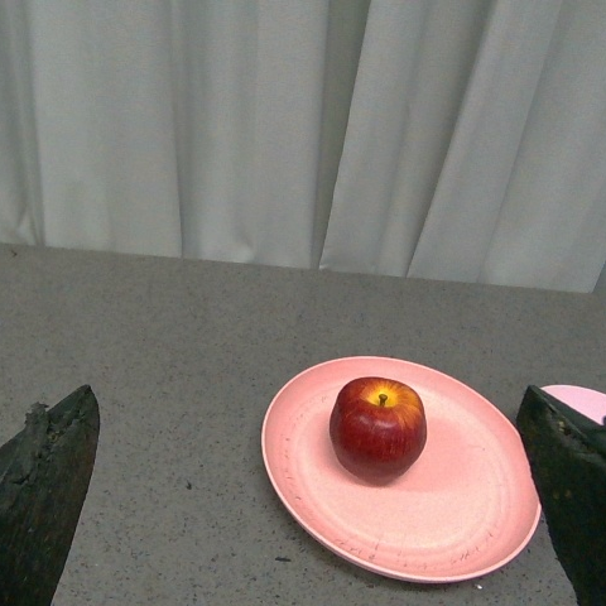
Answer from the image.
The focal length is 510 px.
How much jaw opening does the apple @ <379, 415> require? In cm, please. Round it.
About 7 centimetres, judging by the image.
